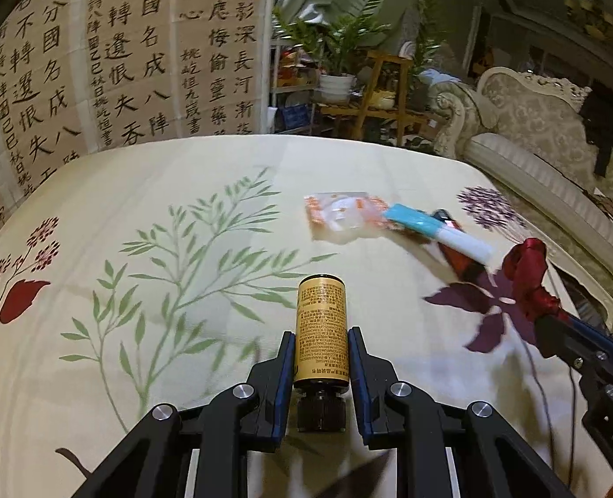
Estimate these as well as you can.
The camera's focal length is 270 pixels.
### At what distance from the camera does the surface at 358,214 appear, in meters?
It's roughly 0.211 m from the lens.

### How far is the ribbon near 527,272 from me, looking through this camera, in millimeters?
The camera is 106 mm from the ribbon near 527,272.

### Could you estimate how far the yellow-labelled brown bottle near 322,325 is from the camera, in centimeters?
Its depth is about 10.8 cm.

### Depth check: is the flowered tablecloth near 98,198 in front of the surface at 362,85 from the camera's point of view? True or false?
true

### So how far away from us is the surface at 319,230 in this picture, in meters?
The surface at 319,230 sits about 0.219 m away.

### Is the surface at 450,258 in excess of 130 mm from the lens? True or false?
true

